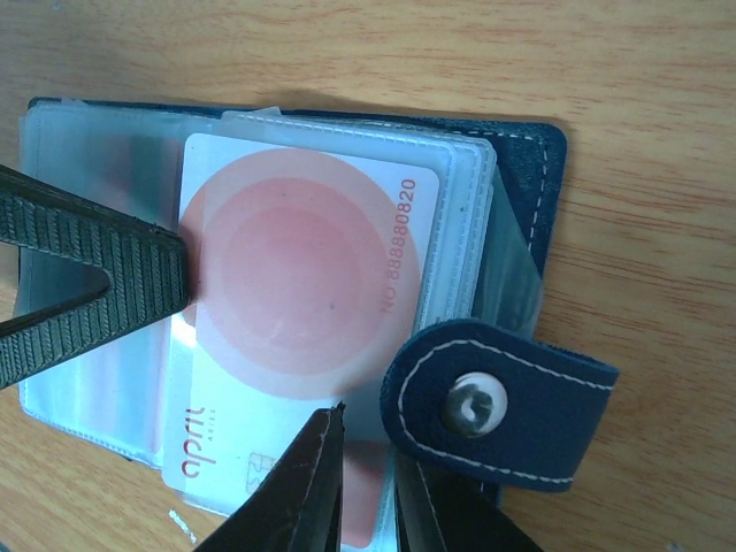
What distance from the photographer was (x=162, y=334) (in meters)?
0.115

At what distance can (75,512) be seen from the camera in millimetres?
157

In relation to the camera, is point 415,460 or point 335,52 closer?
point 415,460

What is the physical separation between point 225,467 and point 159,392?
0.095 feet

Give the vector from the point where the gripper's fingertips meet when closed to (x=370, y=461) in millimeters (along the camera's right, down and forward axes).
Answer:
(1, 6, 0)

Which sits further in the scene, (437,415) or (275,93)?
(275,93)

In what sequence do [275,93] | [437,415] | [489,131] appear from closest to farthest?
[437,415] < [489,131] < [275,93]

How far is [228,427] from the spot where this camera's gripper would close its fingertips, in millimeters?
33

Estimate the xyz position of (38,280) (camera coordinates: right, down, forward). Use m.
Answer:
(-0.090, 0.002, 0.124)

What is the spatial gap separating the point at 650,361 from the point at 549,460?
29 millimetres

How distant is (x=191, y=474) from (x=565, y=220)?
10.1 cm

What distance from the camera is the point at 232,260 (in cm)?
9.7

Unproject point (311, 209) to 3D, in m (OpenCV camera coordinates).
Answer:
(-0.011, -0.013, 0.091)

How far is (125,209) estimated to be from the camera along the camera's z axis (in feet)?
0.391

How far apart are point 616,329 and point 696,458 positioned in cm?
2.6

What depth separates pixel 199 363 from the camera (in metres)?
0.103

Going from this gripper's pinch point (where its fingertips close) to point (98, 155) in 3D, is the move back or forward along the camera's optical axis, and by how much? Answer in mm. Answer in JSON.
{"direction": "forward", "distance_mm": 26}

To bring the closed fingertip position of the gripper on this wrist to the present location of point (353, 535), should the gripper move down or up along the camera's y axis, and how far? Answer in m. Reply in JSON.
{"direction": "down", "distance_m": 0.024}

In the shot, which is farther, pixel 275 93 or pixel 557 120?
pixel 275 93

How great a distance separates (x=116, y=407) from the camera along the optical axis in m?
0.125

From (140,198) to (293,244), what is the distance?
52 mm

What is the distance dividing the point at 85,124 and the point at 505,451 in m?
0.131

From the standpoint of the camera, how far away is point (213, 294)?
0.327ft

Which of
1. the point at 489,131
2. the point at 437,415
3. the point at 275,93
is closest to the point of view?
the point at 437,415

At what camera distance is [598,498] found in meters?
0.087

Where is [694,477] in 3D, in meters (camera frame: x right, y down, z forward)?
(0.059, 0.037, 0.080)

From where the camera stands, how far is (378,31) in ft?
0.319
